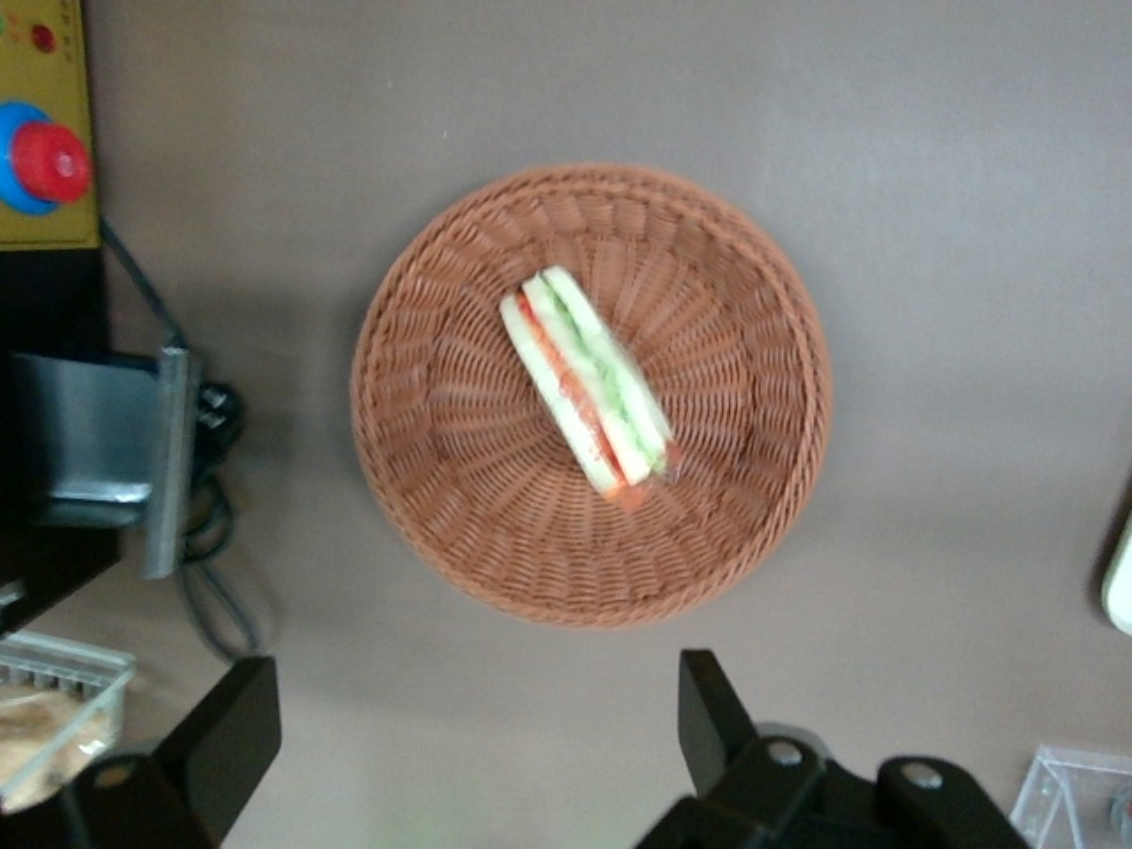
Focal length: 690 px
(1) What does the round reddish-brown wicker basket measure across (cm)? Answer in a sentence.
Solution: Measured across, the round reddish-brown wicker basket comes to 28.9 centimetres.
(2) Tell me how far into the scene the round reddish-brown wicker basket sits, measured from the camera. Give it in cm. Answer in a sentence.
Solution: The camera is separated from the round reddish-brown wicker basket by 47.1 centimetres.
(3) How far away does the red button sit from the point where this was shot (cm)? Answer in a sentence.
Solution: By my estimate, the red button is 37.5 centimetres from the camera.
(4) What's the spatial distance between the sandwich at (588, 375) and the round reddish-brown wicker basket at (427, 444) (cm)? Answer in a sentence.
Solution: In the real scene, the sandwich and the round reddish-brown wicker basket are separated by 14.9 centimetres, point to point.
